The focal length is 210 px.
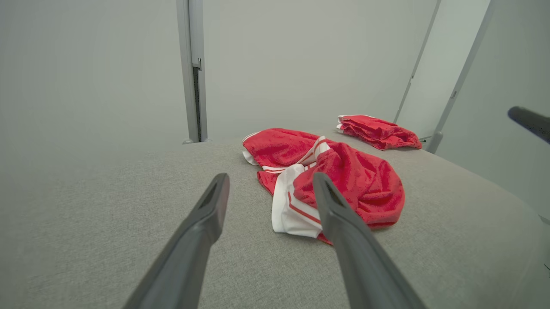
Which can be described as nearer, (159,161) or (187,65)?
(159,161)

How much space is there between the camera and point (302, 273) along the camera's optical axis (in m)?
0.20

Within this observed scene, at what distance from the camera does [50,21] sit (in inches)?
16.96

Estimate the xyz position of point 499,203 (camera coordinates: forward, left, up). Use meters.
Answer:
(0.366, -0.412, -0.074)

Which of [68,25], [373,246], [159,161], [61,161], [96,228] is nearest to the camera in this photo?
[373,246]

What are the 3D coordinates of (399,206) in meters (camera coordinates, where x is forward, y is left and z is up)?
(0.249, -0.149, -0.052)

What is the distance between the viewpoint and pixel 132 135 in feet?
2.07

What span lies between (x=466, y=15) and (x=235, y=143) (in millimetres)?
1228

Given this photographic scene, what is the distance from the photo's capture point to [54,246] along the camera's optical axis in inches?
7.49

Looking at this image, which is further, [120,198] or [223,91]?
[223,91]

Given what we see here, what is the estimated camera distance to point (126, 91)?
1.876 ft

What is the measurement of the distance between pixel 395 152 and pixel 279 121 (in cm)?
47.0

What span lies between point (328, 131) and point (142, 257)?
509 millimetres

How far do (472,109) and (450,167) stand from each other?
31.50 inches

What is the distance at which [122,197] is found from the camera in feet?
0.85

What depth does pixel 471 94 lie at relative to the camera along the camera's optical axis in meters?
0.98

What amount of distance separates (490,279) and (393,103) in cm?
109.2

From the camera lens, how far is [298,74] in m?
0.79

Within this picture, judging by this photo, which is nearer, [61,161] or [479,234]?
[479,234]

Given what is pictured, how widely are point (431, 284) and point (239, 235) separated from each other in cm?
21.1

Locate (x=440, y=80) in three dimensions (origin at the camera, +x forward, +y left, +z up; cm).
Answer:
(103.9, -84.0, 42.4)

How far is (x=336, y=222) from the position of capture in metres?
0.08

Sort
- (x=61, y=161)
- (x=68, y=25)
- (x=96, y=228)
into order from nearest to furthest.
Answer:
1. (x=96, y=228)
2. (x=68, y=25)
3. (x=61, y=161)
